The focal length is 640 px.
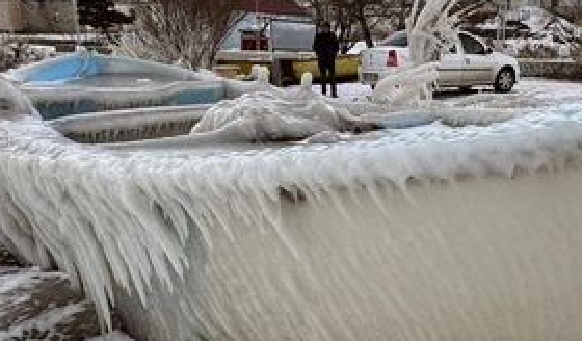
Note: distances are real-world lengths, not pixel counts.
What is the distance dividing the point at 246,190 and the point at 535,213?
532mm

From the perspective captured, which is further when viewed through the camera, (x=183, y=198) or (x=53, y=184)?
(x=53, y=184)

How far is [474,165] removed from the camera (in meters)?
1.00

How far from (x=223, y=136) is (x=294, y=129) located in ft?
0.83

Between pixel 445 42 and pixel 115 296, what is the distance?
1753 millimetres

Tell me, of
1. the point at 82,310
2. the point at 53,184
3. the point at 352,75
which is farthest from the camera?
the point at 352,75

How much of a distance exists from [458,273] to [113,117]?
8.53ft

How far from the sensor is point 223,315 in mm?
1524

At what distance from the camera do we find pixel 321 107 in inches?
102

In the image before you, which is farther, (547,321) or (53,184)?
(53,184)

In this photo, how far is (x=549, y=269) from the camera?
1037 millimetres

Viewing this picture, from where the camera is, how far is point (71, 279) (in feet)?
7.33

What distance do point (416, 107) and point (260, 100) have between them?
88cm

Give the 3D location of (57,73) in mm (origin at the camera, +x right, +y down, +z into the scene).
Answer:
(-1779, -723, 5584)

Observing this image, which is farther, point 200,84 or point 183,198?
point 200,84

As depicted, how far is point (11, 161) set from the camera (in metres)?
1.93

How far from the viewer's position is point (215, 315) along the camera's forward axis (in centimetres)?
155

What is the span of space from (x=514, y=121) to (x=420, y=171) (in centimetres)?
18

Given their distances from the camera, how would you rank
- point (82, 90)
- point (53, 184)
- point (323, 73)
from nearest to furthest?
1. point (53, 184)
2. point (82, 90)
3. point (323, 73)

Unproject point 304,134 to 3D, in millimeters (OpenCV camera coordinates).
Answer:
(60, -126, 2358)

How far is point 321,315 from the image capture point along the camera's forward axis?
1.30m

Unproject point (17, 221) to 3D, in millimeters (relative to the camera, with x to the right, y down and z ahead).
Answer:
(-891, 185, 2334)

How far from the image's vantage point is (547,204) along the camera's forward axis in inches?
38.6
